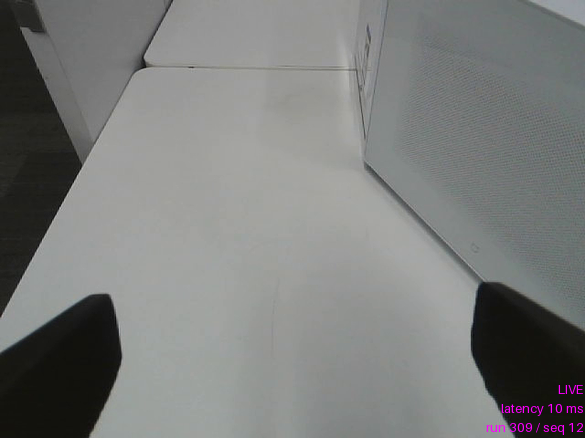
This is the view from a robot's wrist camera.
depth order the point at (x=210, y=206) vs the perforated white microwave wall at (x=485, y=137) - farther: The point at (x=210, y=206)
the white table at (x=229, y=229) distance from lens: 48.1 cm
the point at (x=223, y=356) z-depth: 38.4 cm
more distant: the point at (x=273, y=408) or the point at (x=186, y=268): The point at (x=186, y=268)
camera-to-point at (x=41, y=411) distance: 8.7 cm
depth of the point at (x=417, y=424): 34.6 cm
